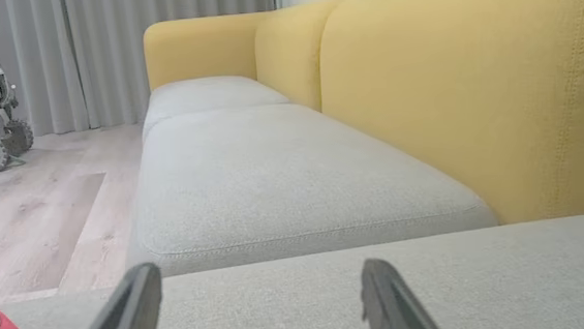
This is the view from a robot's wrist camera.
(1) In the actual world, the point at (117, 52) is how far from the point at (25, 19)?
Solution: around 62.9 centimeters
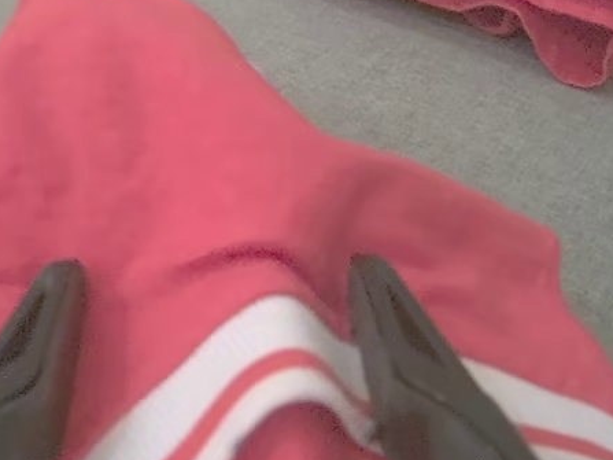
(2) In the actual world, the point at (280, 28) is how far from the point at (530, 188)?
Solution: around 12.8 centimeters
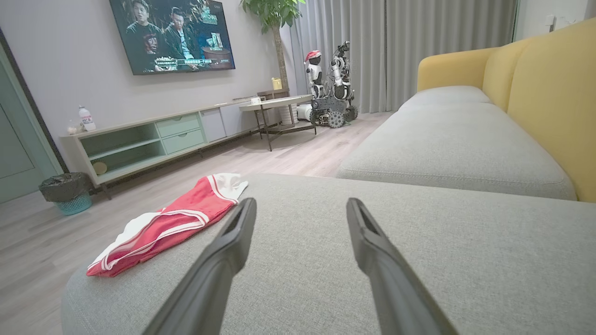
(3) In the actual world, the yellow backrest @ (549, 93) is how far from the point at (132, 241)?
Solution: around 118.1 centimeters
